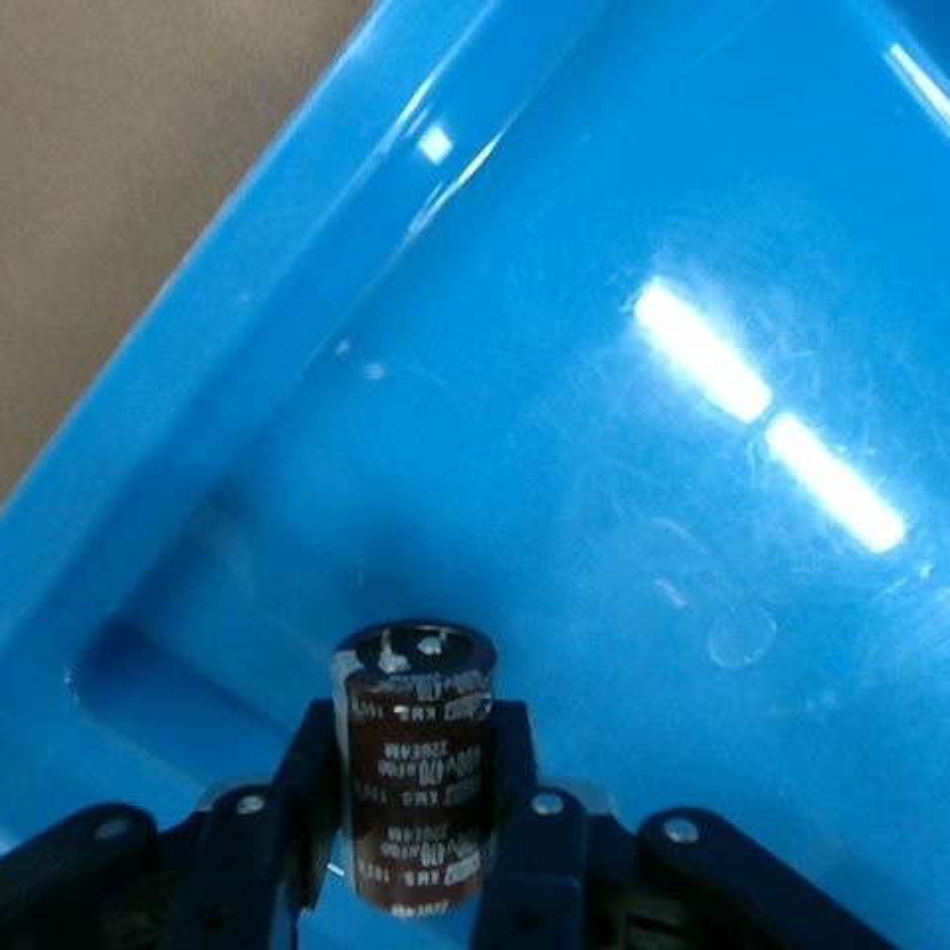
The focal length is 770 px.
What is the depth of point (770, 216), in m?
0.15
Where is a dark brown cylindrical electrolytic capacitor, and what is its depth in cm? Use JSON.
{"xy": [412, 677], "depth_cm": 13.3}
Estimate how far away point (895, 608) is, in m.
0.17
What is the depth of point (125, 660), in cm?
16.6
